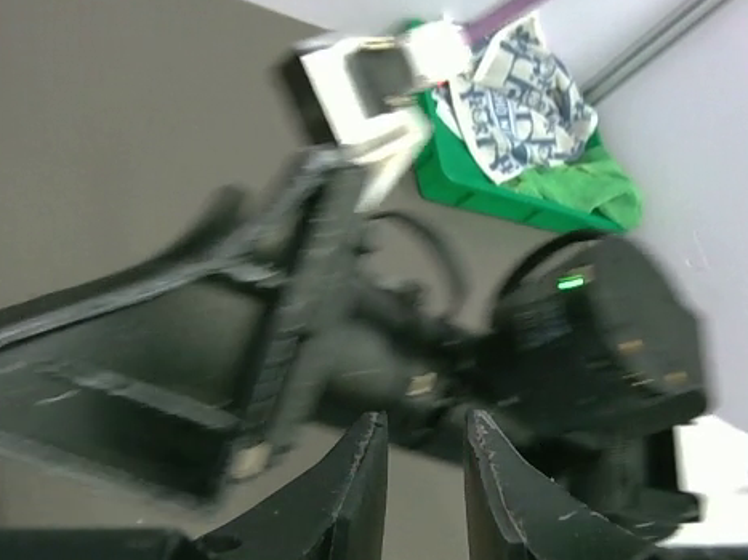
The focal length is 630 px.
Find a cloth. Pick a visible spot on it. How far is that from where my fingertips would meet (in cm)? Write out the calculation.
Where the fingertips would meet: pixel (423, 425), depth ≈ 14.9 cm
Cloth: pixel (519, 112), depth ≈ 91.8 cm
Forward = object depth - fingertip depth = 91.8 - 14.9 = 76.9 cm
Right of the fingertips ≈ 14.6 cm
Down from the fingertips ≈ -36.1 cm
Distance = √(forward² + right² + down²) = √(76.9² + 14.6² + (-36.1)²) = 86.2 cm
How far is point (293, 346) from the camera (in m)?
0.17
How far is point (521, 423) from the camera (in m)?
0.21
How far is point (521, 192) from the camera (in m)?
0.89
